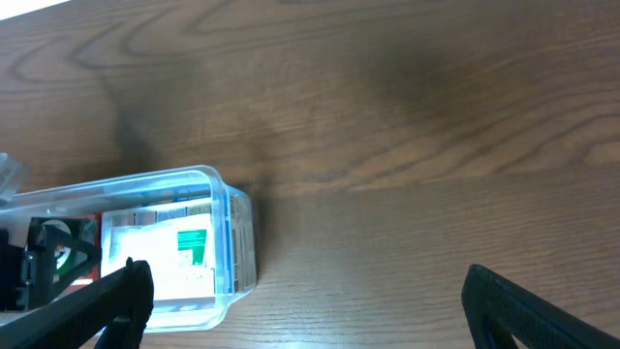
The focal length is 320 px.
Prompt: Figure out whether the container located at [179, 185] lies left or right of the hand.
Response: left

Prompt: fingertips to the container, forward component along the tool axis only in cm?
Response: 19.9

